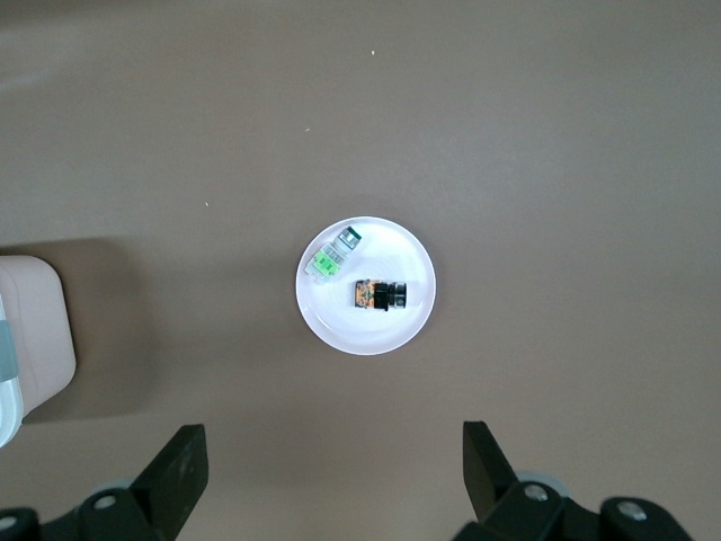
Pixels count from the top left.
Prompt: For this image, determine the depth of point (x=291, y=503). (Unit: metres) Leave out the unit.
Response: 0.637

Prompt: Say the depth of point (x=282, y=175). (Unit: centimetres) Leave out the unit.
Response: 58.2

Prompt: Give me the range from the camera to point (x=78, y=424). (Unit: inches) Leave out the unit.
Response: 25.0

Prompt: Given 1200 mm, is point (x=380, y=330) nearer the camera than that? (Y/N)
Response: Y

